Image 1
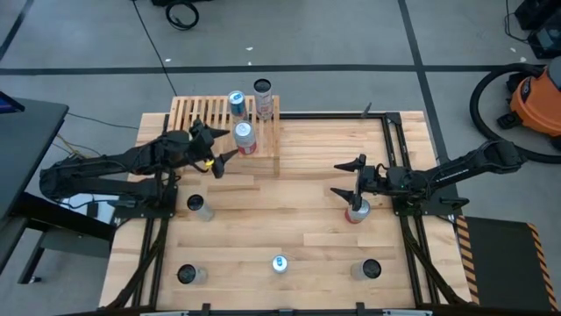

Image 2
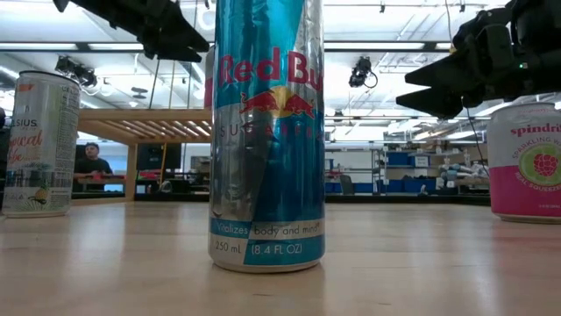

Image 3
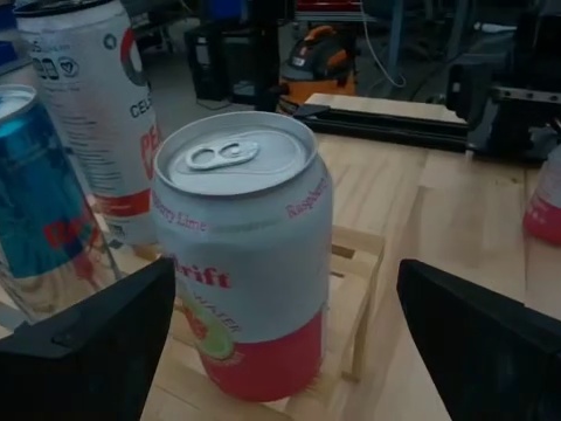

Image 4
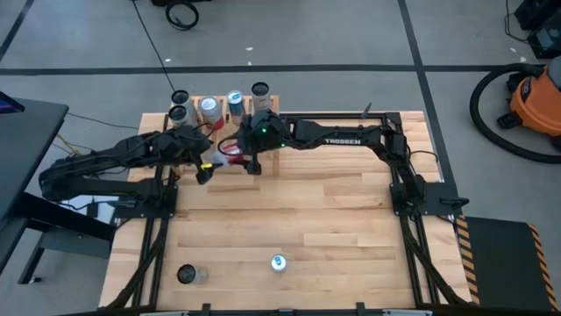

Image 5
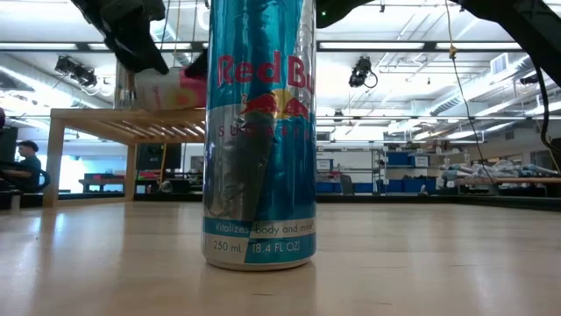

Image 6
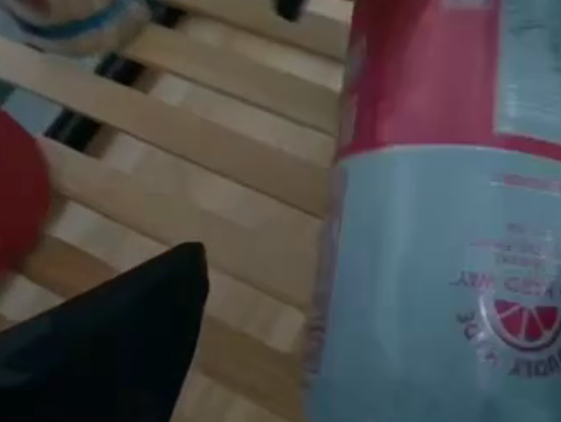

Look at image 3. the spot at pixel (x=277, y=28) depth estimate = 3.00 metres
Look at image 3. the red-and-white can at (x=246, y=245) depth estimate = 0.11 metres
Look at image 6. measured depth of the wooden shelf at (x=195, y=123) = 0.19 metres
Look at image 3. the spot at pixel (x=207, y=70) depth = 3.05 metres
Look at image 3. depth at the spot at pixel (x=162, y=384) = 0.19 metres
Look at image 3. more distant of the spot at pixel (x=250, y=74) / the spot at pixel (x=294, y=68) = the spot at pixel (x=250, y=74)
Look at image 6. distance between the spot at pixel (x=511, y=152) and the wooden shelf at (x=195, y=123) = 0.12 metres
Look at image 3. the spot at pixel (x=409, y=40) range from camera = 3.43 metres
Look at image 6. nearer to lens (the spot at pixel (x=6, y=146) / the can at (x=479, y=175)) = the can at (x=479, y=175)
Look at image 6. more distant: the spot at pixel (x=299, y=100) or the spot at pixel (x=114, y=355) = the spot at pixel (x=299, y=100)
